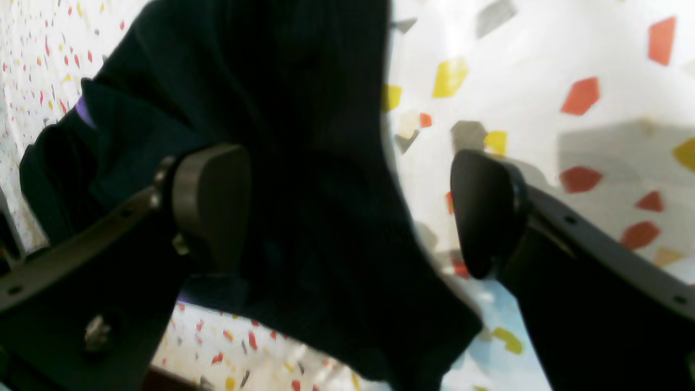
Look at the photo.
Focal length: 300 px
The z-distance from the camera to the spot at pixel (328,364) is 18.2 centimeters.
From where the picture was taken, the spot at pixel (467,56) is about 9.3 centimeters away.
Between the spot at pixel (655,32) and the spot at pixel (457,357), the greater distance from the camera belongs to the spot at pixel (457,357).
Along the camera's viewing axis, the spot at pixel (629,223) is 8.5 centimeters out.
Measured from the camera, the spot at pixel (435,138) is 10.6 centimeters away.
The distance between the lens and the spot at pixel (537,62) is 8.4 centimeters.
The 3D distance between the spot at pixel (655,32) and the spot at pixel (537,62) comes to 2.5 centimeters.
